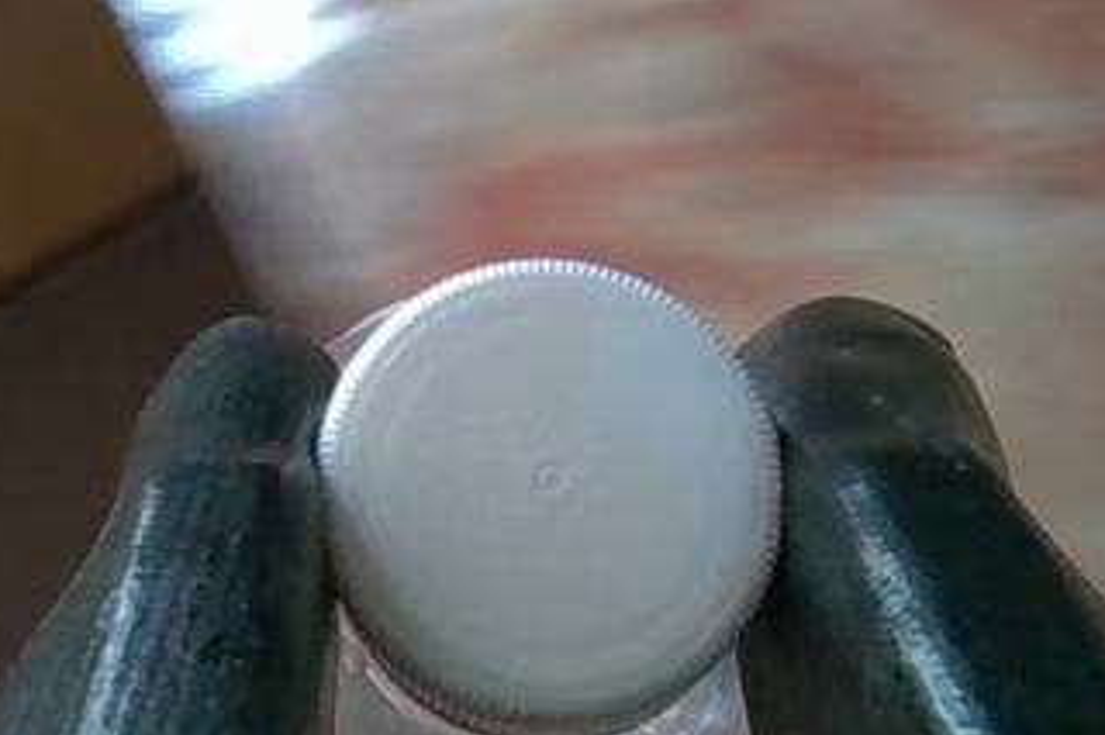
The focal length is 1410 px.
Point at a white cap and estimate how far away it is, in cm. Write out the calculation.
Location: (543, 439)
Endpoints: (520, 264), (589, 732)
Size in pixels = √((589 − 520)² + (732 − 264)²) = 473 px
Actual size ≈ 2.9 cm
Depth = focal length × actual size / size in pixels = 1410 × 2.9 / 473 = 8.6 cm
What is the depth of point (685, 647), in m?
0.080
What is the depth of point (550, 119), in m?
0.329
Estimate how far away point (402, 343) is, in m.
0.088
